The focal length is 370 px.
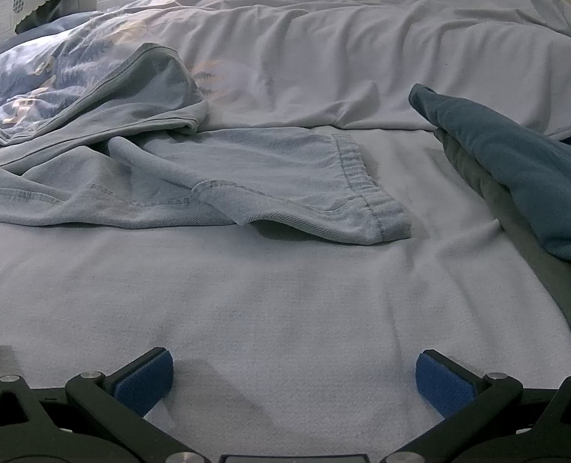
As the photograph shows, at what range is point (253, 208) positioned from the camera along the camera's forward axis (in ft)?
0.708

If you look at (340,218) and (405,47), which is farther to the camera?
(405,47)

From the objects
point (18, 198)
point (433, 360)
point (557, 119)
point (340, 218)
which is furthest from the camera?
point (557, 119)

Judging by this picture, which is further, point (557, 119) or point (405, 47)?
point (405, 47)

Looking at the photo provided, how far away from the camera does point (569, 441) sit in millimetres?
46

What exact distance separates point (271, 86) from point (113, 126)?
290 millimetres

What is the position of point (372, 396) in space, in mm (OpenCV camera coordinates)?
(33, 62, 130)

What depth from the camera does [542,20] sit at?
706mm

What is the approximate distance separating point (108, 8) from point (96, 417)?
1.388 metres

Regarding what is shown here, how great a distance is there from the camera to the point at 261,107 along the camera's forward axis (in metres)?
0.552

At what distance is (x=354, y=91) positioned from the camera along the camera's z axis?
1.928 ft

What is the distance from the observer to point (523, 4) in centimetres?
73.8

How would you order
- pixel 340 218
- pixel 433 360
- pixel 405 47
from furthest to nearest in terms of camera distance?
1. pixel 405 47
2. pixel 340 218
3. pixel 433 360

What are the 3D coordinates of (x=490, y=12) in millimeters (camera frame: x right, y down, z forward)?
(479, -537, 685)

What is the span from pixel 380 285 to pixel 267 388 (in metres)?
0.083

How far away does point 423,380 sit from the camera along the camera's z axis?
4.80 inches

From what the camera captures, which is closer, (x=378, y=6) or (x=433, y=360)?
(x=433, y=360)

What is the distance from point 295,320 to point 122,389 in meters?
0.092

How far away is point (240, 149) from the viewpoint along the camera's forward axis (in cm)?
37.5

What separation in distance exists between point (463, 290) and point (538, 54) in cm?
64.2

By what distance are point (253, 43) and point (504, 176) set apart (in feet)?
1.882

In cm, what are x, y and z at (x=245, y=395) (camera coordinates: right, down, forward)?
(-1.5, 6.1, 13.1)

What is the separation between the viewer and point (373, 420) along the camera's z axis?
0.121 meters
